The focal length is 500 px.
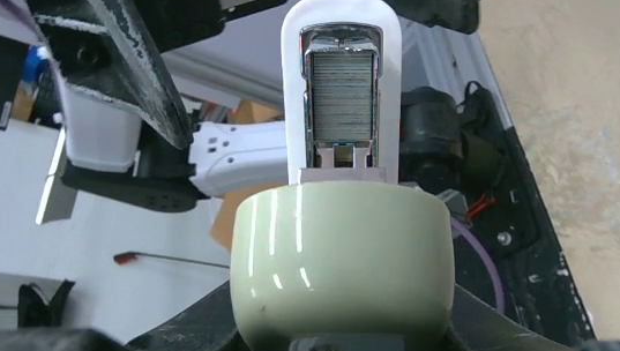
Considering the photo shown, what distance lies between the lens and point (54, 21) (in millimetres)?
161

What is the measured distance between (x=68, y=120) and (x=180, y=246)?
2.497m

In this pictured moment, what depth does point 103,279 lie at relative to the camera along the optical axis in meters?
2.565

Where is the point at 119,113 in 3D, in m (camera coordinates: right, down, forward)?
(-0.154, -0.050, 0.421)

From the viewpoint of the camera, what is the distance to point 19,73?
3.519 ft

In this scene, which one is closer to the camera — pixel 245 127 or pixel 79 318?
pixel 245 127

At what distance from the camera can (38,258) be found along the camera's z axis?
2.496 m

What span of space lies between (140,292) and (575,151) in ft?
8.200

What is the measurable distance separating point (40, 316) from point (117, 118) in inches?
89.87

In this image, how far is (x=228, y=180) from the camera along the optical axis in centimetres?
49.1

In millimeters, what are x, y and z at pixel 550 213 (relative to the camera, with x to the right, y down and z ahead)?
(232, 36, 467)

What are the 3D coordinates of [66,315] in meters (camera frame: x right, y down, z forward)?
(-1.132, 0.656, 2.417)

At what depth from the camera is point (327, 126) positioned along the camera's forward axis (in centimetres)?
11.4

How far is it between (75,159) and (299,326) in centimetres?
42.7

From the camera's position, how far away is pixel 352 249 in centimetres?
7.7

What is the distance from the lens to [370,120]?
113 millimetres

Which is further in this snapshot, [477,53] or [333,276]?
[477,53]

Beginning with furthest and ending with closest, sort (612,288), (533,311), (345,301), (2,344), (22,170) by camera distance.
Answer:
(22,170) > (533,311) > (612,288) > (345,301) > (2,344)

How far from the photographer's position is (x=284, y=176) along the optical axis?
1.614 feet

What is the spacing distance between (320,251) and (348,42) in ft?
0.168

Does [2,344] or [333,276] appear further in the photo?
[333,276]

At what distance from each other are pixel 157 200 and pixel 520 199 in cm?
36.3

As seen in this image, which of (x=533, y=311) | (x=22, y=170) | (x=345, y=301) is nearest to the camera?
(x=345, y=301)
